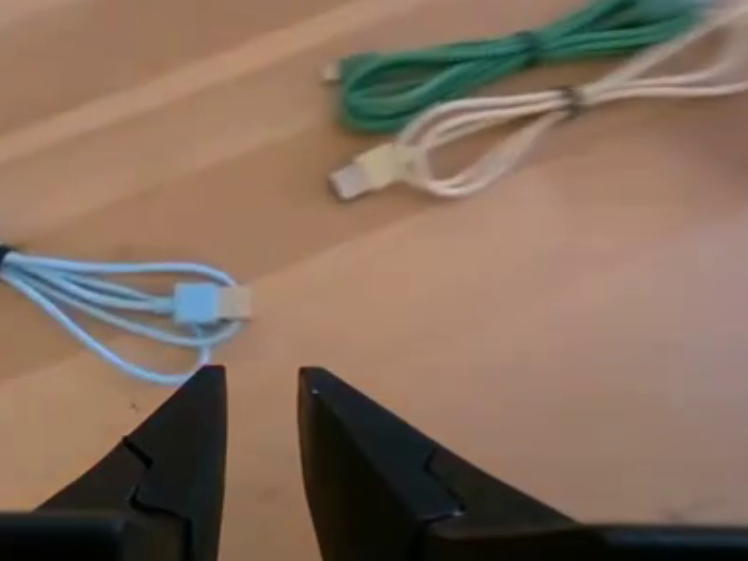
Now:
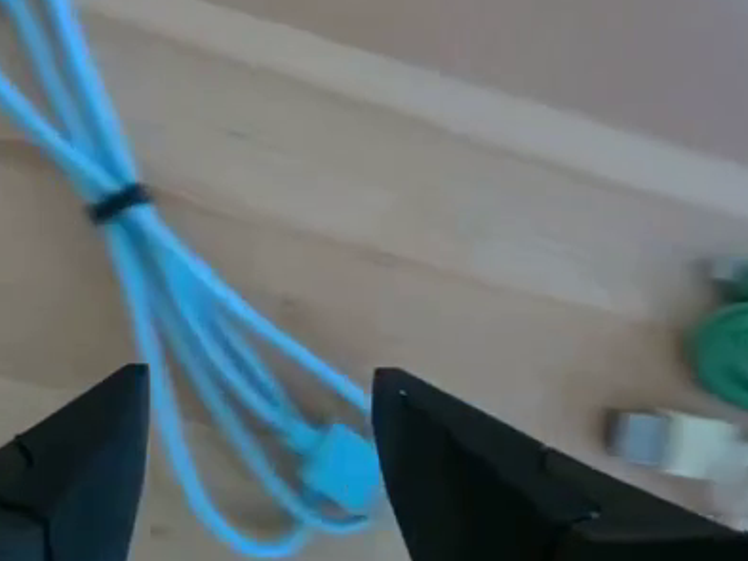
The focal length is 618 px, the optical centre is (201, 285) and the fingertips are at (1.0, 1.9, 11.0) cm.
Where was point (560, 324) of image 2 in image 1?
[264, 158]
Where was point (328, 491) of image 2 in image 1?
[193, 320]
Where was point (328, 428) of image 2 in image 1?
[174, 291]
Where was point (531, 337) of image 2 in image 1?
[253, 174]
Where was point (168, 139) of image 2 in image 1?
[7, 213]
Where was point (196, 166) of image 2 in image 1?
[27, 217]
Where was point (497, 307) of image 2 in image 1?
[224, 174]
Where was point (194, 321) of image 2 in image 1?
[74, 287]
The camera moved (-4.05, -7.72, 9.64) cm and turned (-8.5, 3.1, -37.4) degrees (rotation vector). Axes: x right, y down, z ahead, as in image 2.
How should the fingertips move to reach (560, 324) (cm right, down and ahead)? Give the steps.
Match in image 1: (264, 158)
Lens distortion: small
With the camera's turn undone = (264, 158) rotated by (8.5, -3.1, 37.4) degrees = (330, 123)
Disparity in x = 330 - 560 = -230 px
Pixels from centre = 330 - 201 = 129 px
Depth = (focal length · move right - pixels from centre · move ahead) / disparity = (618 · (-4.05) - 129 · 9.64) / (-230) = (-2502.9 - 1243.56) / (-230) = -3746.46 / (-230) = 16.3 cm
Right of the camera = (x - centre x) · depth / focal length = (560 - 201) · 16.3 / 618 = 9.5 cm
Down from the camera = (y - centre y) · depth / focal length = (324 - 285) · 16.3 / 618 = 1.0 cm
From the fingertips = (right, down, depth) - fingertips = (9.5, 1.0, 16.3) - (1.0, 1.9, 11.0) = (8.5, -0.9, 5.3) cm
Between the fingers? no
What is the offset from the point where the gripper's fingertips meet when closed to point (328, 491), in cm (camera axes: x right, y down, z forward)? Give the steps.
Match in image 1: (193, 320)
Lens distortion: small
With the camera's turn undone = (193, 320) rotated by (8.5, -3.1, 37.4) degrees = (171, 212)
Disparity in y = 212 - 491 = -279 px
Pixels from centre = 212 - 285 = -73 px
Depth = (focal length · move down - pixels from centre · move ahead) / disparity = (618 · (-7.72) - (-73) · 9.64) / (-279) = (-4770.96 - (-703.72)) / (-279) = -4067.24 / (-279) = 14.6 cm
Right of the camera = (x - centre x) · depth / focal length = (328 - 201) · 14.6 / 618 = 3.0 cm
Down from the camera = (y - centre y) · depth / focal length = (491 - 285) · 14.6 / 618 = 4.9 cm
From the fingertips = (right, down, depth) - fingertips = (3.0, 4.9, 14.6) - (1.0, 1.9, 11.0) = (2.0, 3.0, 3.6) cm
Between the fingers? no
